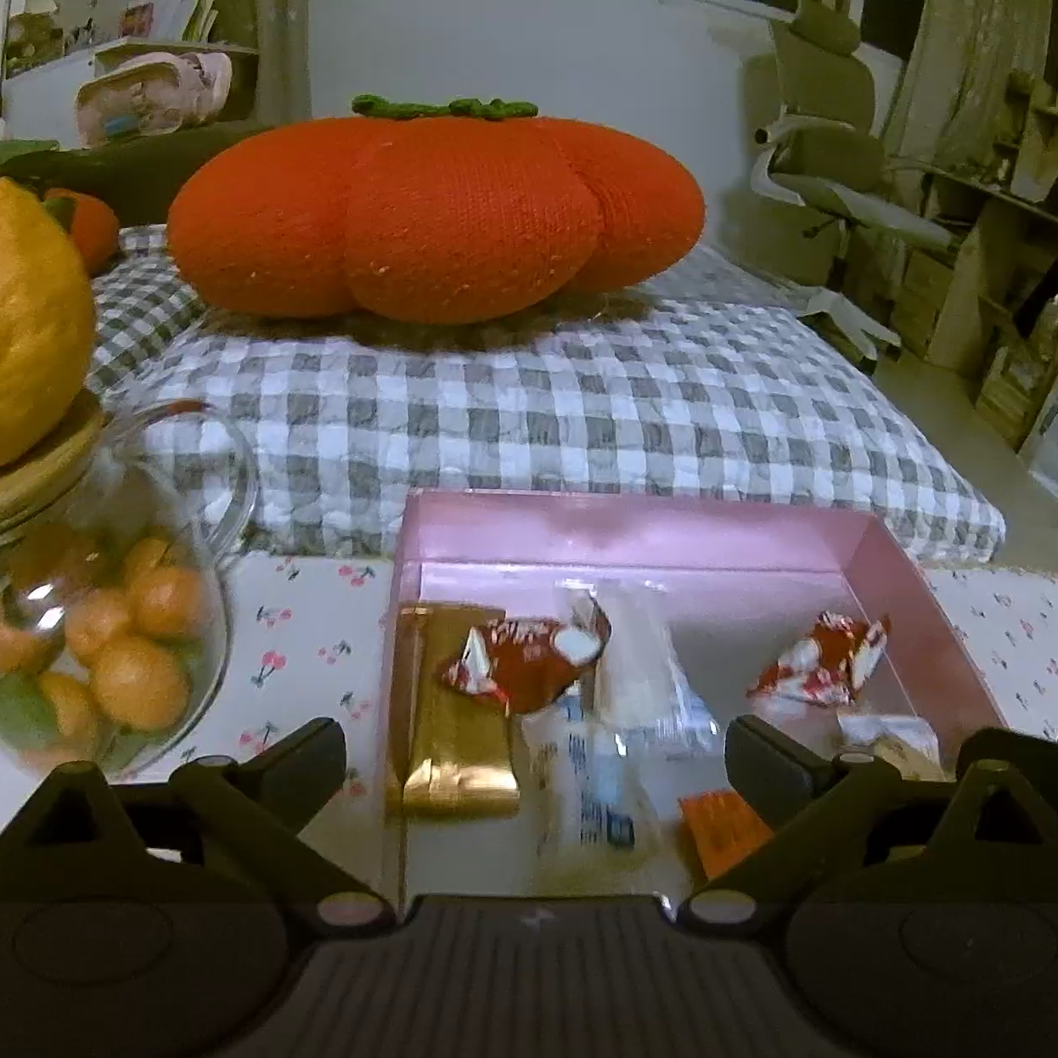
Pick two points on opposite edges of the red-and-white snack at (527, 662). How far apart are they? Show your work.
Actual size ≈ 3.5 cm
Endpoints: (519, 618), (537, 711)
Apparent size = √((537 − 519)² + (711 − 618)²) = 95 px
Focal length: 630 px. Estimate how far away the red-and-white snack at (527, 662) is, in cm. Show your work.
Distance from the camera = focal length × actual size / apparent size = 630 × 3.5 / 95 = 23.2 cm
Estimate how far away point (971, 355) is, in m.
1.745
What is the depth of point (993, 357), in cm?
148.9
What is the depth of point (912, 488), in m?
0.354
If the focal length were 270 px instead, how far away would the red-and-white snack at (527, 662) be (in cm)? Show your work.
Distance from the camera = focal length × actual size / apparent size = 270 × 3.5 / 95 = 9.9 cm
